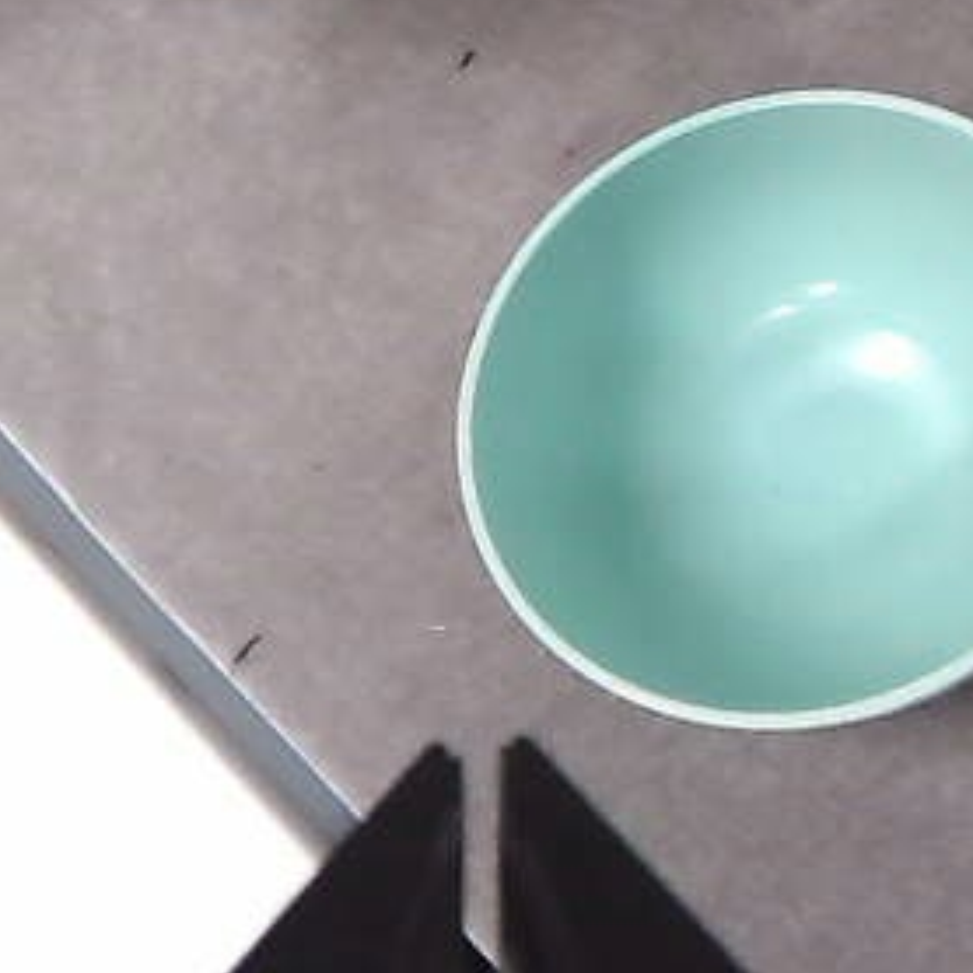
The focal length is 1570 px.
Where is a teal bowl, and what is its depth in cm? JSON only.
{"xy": [799, 393], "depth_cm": 33.5}
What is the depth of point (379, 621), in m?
0.354
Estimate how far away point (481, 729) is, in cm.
33.6
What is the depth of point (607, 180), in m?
0.328
